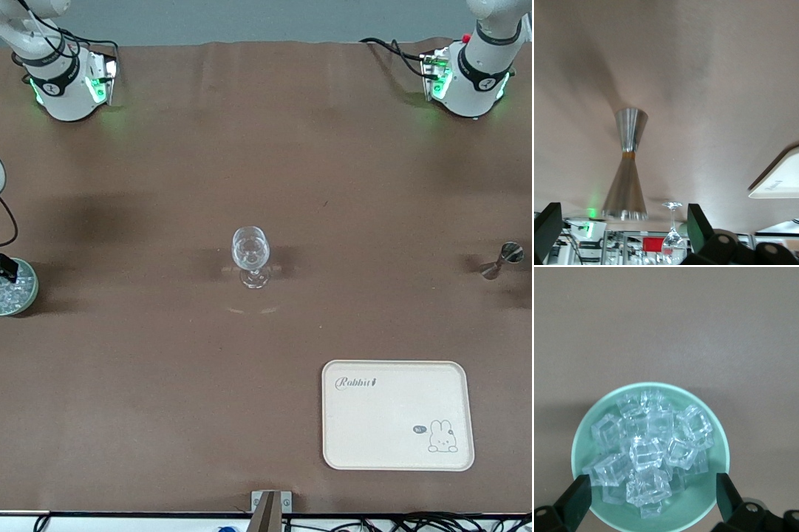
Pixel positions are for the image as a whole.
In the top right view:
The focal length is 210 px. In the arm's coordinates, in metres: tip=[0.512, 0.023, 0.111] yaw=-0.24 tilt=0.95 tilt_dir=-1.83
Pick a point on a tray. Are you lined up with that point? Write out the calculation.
Tray: pixel (785, 179)
Going straight down, the gripper lands at: (630, 95)
Error right in the picture ≈ 0.311 m
Error up in the picture ≈ -0.254 m
Picture right, in the arm's axes = (cos(yaw), sin(yaw)) = (cos(-0.24), sin(-0.24)) = (0.971, -0.238)
Picture up, in the arm's axes = (-sin(yaw), cos(yaw)) = (0.238, 0.971)
Move = error right × picture right + error up × picture up = 0.311 × (0.971, -0.238) + (-0.254) × (0.238, 0.971) = (0.242, -0.321) m
New position = tip + move = (0.512, 0.023) + (0.242, -0.321) = (0.754, -0.298) m
Distance to move = √(0.242² + (-0.321)²) = 0.402 m
Lined up (within 0.02 m)? 0.402 ≥ 0.02, so no
